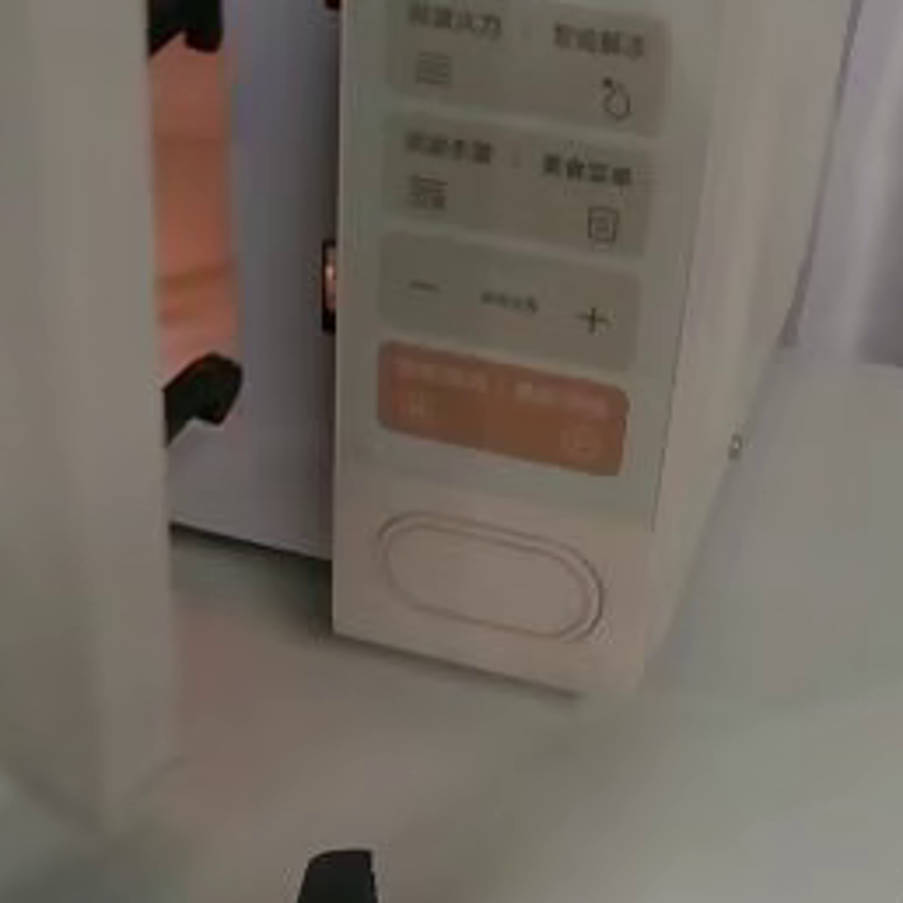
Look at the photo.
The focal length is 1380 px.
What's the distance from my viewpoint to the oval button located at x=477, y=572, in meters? 0.337 meters.
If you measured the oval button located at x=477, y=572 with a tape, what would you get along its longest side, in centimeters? 5.7 centimeters.
